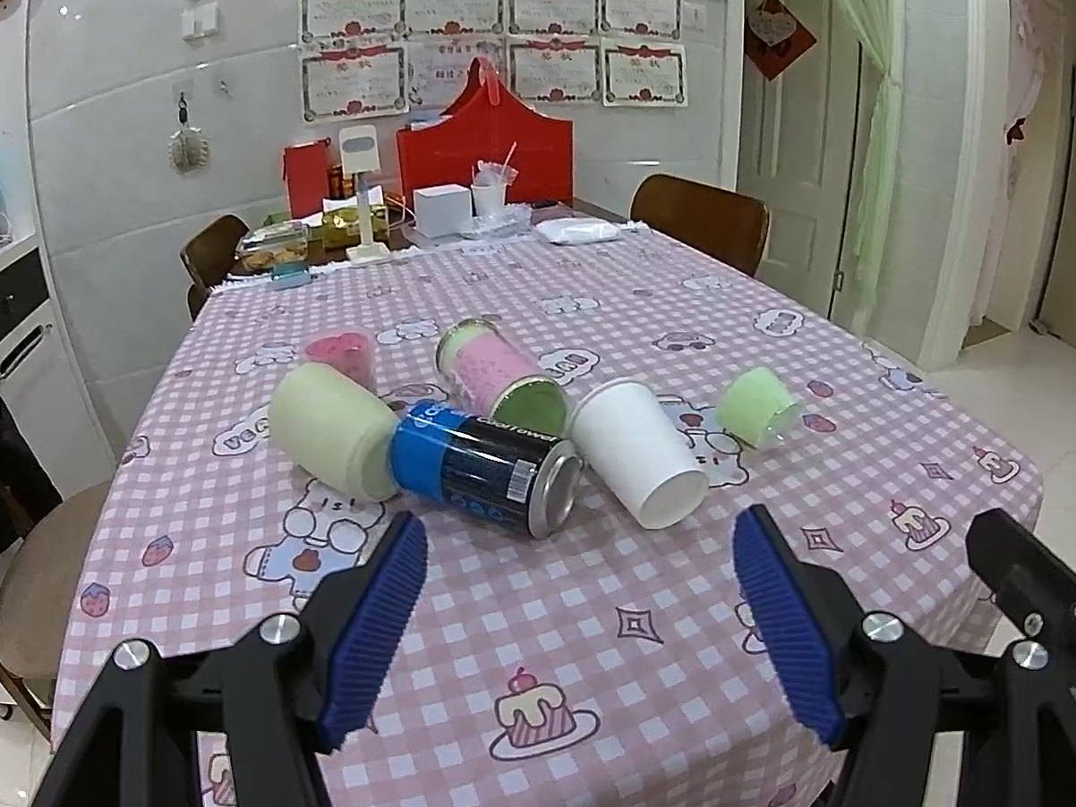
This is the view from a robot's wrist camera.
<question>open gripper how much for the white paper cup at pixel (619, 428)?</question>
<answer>To fit around the white paper cup at pixel (619, 428), the fingers should spread 5.7 centimetres.</answer>
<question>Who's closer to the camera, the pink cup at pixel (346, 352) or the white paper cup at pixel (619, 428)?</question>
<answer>Between the pink cup at pixel (346, 352) and the white paper cup at pixel (619, 428), the one closer to the camera is the white paper cup.</answer>
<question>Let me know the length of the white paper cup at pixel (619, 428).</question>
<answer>A ruler laid along the white paper cup at pixel (619, 428) would read about 10.5 centimetres.</answer>
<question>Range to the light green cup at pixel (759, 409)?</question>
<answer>The distance from the camera to the light green cup at pixel (759, 409) comes out to 40.5 centimetres.</answer>
